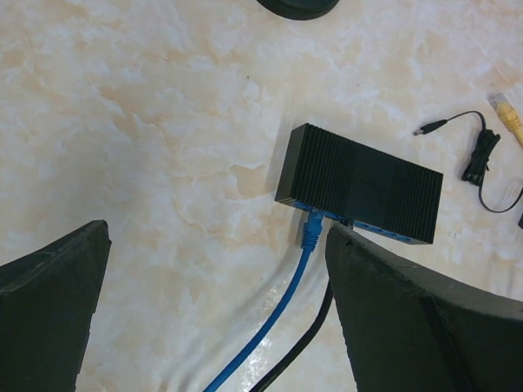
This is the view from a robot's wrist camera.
Suppose a robot drags the black ribbed switch box at pixel (346, 179) a little to the right. Relative to the image, is that away from the centre or toward the centre?
Answer: away from the centre
What sign is the yellow plug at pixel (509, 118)'s horizontal offset from centre if leftward counts as positive, positive or negative?
Answer: negative
If air were blown at the yellow plug from the outside inward toward the photo's middle, which way would the yellow plug be pushed, right or left?
Answer: left
